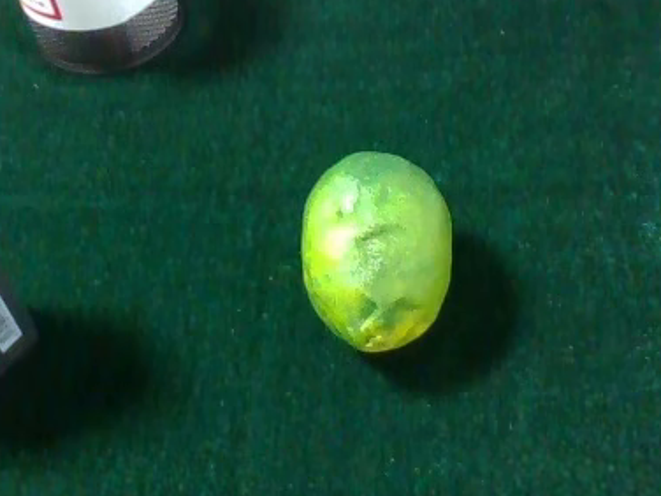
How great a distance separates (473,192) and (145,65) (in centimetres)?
19.4

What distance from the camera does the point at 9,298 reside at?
16.81 inches

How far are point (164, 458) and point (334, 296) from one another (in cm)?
9.3

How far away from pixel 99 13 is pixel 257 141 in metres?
0.104

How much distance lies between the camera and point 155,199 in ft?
1.632

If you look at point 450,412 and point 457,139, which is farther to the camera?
point 457,139

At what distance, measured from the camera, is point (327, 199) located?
0.411 m

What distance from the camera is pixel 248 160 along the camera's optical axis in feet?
1.661

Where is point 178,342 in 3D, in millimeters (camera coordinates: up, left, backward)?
(-40, 64, -448)

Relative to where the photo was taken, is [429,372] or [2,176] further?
[2,176]

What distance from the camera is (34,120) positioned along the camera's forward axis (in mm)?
538

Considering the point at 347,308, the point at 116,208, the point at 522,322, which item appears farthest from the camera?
the point at 116,208

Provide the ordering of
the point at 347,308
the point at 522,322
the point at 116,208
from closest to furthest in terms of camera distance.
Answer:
the point at 347,308
the point at 522,322
the point at 116,208

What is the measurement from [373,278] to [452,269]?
0.074m

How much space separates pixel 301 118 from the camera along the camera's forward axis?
20.47 inches

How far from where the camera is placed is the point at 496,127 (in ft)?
1.650

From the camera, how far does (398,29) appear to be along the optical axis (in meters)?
0.553

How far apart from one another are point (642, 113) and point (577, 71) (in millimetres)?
41

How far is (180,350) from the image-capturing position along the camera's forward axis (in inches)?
17.50

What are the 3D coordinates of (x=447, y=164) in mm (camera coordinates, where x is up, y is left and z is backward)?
(39, -54, -492)

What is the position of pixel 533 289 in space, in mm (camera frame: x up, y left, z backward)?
(-17, -85, -445)

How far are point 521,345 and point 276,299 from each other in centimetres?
10.4

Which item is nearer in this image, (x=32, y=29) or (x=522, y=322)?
(x=522, y=322)
